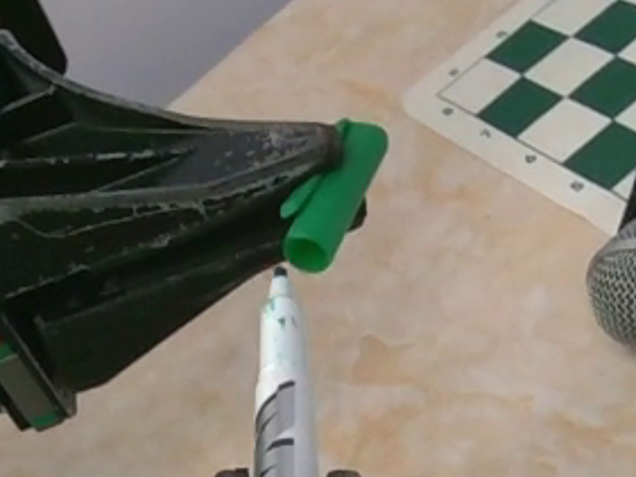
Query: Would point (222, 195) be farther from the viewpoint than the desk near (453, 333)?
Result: no
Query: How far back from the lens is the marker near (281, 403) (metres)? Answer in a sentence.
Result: The distance between the lens and the marker near (281, 403) is 0.158 m.
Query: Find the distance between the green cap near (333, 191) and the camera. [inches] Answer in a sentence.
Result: The green cap near (333, 191) appears at a camera distance of 8.3 in.
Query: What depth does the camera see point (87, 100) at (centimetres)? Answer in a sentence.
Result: Point (87, 100) appears at a camera distance of 24.9 cm.
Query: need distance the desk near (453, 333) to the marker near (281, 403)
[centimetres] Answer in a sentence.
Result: Between the desk near (453, 333) and the marker near (281, 403), the distance is 31.4 cm.
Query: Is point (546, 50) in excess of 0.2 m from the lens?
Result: yes
